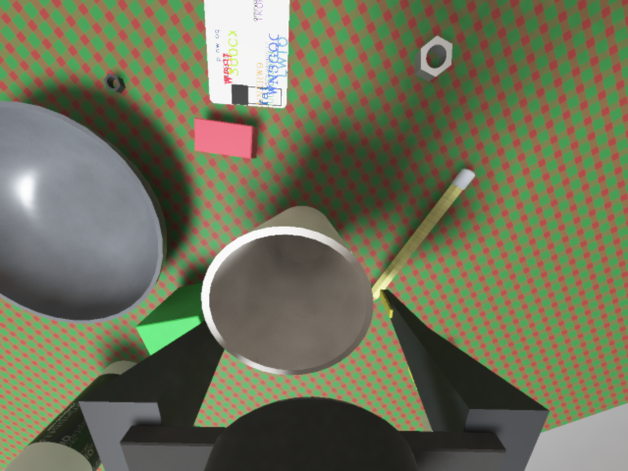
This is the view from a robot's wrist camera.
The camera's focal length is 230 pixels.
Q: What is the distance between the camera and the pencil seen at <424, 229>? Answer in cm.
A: Roughly 18.4 centimeters
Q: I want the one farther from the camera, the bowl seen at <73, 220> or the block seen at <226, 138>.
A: The bowl
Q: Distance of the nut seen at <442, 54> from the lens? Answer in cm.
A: Roughly 15.2 centimeters
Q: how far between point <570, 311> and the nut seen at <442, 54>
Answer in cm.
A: Roughly 25.0 centimeters
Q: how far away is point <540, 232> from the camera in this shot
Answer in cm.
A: Roughly 19.3 centimeters
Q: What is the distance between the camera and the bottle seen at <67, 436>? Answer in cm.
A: Roughly 17.6 centimeters
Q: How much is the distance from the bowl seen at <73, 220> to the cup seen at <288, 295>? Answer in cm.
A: Roughly 19.0 centimeters
